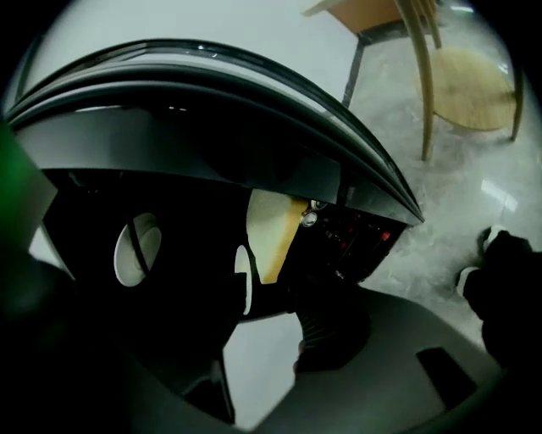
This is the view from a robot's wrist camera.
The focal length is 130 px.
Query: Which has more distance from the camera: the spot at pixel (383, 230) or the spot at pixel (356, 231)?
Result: spot at pixel (356, 231)
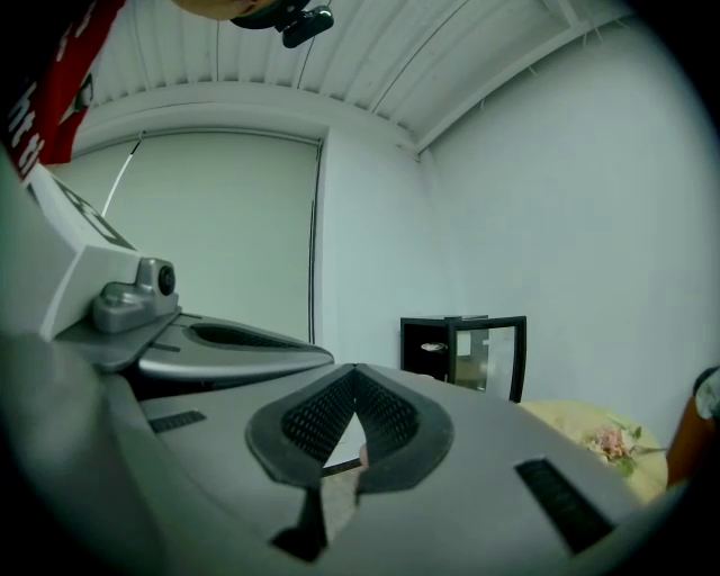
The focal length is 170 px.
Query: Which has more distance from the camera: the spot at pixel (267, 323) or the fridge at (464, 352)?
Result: spot at pixel (267, 323)
